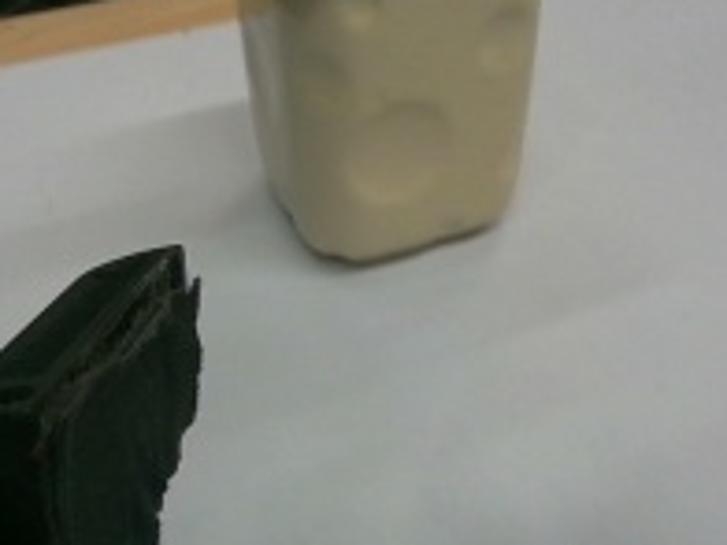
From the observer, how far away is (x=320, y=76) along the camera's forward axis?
0.225 metres

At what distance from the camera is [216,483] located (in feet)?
0.721

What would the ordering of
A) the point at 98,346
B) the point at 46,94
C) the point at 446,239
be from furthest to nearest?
the point at 46,94 > the point at 446,239 > the point at 98,346

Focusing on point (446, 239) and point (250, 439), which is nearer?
point (250, 439)

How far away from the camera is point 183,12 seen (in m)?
0.470

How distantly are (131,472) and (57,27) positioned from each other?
437mm

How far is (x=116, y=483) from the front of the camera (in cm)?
7.8

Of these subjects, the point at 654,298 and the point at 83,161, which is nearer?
the point at 654,298

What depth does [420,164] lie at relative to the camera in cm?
25.3

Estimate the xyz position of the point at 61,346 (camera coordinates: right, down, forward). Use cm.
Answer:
(-2.8, 0.7, 7.7)

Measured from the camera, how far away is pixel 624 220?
0.966ft

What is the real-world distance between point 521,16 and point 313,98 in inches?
2.55

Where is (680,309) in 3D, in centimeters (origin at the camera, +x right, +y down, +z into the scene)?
(10.5, 1.2, 26.1)

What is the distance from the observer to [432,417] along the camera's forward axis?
0.233 meters

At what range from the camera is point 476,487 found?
21.6 centimetres

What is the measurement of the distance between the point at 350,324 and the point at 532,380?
60mm

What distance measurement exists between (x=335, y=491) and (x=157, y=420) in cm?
13.7

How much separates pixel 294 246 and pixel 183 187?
2.30 inches

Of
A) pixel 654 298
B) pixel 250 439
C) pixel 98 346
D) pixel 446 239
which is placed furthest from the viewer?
pixel 446 239

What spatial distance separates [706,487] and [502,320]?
0.261 feet

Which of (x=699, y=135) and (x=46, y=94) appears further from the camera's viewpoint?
(x=46, y=94)

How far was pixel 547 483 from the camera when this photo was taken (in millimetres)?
216

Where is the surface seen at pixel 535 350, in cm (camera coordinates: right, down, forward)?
(5.4, 2.4, 25.0)
